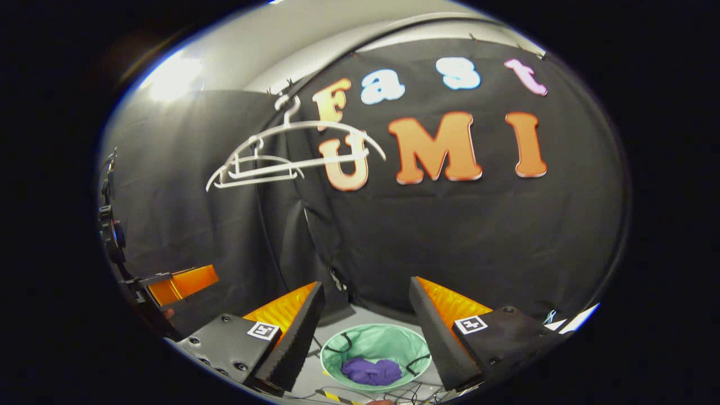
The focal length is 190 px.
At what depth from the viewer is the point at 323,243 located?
1286 mm

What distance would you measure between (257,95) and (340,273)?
1703 mm

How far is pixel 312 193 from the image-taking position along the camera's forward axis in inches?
45.33

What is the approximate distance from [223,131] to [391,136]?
103.9cm

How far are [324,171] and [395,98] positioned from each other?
631 millimetres

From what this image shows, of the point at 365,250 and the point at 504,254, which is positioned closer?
the point at 504,254

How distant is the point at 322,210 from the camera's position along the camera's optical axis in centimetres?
117.3

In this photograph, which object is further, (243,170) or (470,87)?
(243,170)

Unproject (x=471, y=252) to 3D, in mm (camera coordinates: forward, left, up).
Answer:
(681, -499, -233)

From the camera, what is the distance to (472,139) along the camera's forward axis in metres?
0.57

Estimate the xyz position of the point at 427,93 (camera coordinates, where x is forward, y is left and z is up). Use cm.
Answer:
(60.9, -29.2, 56.9)

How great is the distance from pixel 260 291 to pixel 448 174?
1275 mm

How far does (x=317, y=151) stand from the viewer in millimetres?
1014

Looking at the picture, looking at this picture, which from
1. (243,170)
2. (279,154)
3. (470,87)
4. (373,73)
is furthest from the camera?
(279,154)

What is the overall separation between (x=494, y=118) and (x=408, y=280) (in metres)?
1.03

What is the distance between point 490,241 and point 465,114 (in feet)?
2.02

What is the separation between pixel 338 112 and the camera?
86.4cm

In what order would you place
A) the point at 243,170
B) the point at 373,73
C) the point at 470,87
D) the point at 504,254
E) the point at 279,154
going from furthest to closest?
the point at 279,154
the point at 243,170
the point at 373,73
the point at 504,254
the point at 470,87

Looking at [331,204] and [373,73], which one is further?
[331,204]

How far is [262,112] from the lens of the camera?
100.8cm

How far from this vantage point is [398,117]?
2.323ft

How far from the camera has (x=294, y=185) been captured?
1.20 meters

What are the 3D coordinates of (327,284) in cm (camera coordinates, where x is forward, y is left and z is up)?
(125.4, 26.0, -68.2)
